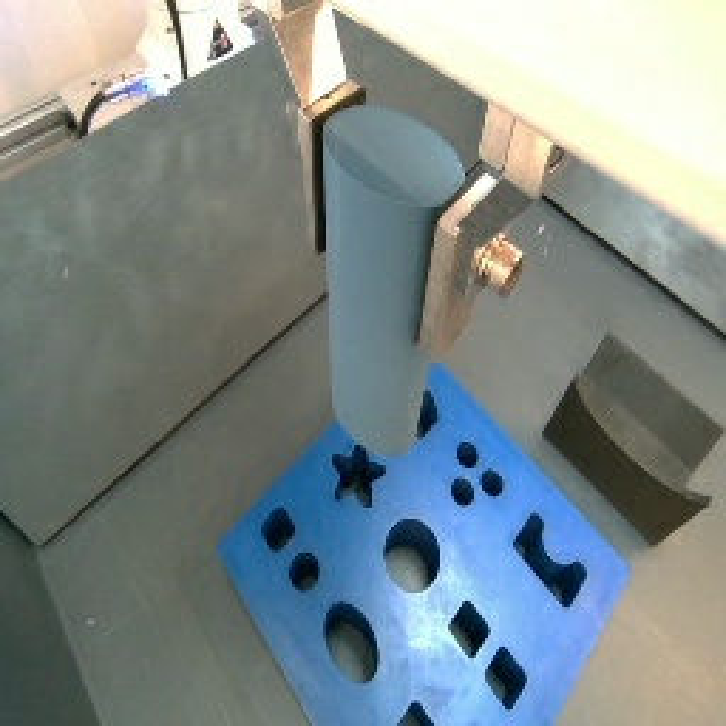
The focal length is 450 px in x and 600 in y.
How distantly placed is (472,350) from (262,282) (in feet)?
0.762

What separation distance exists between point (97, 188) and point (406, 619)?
1.212ft

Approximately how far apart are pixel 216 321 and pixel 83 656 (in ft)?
0.791

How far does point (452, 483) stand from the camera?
1.205ft

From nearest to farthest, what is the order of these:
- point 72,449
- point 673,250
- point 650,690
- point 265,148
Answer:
point 650,690 → point 72,449 → point 265,148 → point 673,250

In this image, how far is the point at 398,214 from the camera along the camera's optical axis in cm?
12.1

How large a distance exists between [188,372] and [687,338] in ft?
1.781

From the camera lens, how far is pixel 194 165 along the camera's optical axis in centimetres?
42.2

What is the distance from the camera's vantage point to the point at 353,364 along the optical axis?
0.541 ft

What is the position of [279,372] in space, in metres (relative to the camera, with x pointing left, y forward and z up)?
(0.079, 0.470, -0.005)

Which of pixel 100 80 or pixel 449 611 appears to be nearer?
pixel 449 611

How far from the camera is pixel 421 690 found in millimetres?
299

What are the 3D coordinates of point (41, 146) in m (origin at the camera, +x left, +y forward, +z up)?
(0.457, 0.641, 0.241)

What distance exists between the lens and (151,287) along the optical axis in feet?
1.352

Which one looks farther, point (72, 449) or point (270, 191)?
point (270, 191)

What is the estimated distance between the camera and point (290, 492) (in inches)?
14.17

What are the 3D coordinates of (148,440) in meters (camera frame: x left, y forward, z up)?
(0.196, 0.423, -0.054)

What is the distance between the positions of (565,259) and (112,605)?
557 millimetres

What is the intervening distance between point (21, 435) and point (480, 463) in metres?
0.386

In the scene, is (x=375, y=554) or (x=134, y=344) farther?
(x=134, y=344)

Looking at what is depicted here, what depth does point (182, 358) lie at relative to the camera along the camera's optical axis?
0.433 metres

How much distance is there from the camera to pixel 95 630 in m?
0.358

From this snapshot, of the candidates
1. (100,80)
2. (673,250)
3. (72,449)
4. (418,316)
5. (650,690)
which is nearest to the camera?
(418,316)
